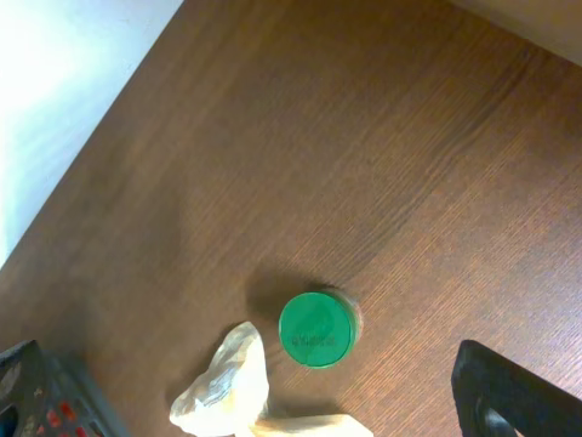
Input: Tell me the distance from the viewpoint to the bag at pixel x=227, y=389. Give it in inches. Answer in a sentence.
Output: The bag at pixel x=227, y=389 has a depth from the camera of 15.2 inches.
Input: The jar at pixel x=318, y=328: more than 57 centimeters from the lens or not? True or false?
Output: false
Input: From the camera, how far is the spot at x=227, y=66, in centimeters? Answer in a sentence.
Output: In this image, the depth of the spot at x=227, y=66 is roughly 50.5 centimeters.
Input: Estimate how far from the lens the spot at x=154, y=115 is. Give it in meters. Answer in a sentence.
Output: Relative to the camera, the spot at x=154, y=115 sits at a depth of 0.531 meters.
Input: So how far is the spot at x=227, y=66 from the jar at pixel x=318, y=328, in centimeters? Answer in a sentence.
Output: Taking depth into account, the spot at x=227, y=66 and the jar at pixel x=318, y=328 are 35.0 centimeters apart.
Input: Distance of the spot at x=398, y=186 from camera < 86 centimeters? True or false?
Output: true
